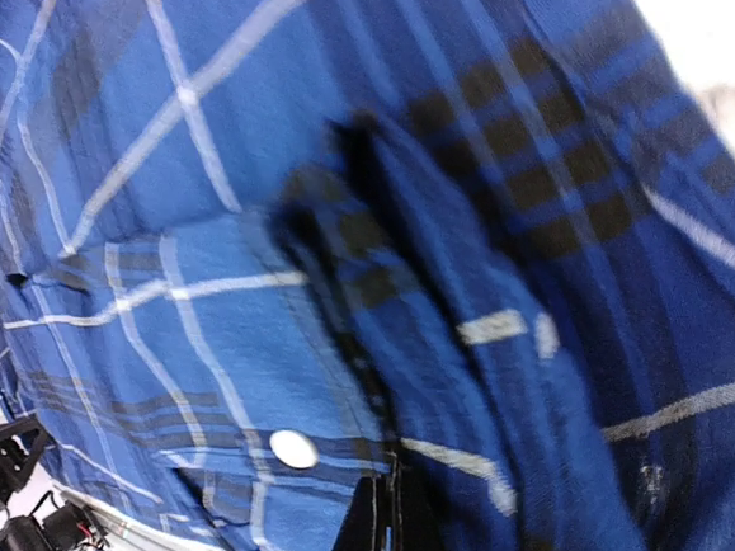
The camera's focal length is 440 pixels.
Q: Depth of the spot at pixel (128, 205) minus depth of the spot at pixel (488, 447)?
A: The spot at pixel (128, 205) sits 5.2cm further back.
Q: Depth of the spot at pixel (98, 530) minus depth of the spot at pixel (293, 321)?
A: The spot at pixel (98, 530) sits 35.1cm further back.
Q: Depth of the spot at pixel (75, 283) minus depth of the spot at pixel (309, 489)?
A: The spot at pixel (75, 283) sits 5.3cm further back.
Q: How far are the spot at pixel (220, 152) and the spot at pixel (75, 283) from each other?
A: Straight line: 12.2cm.
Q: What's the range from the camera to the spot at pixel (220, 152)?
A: It's about 10.4cm away.
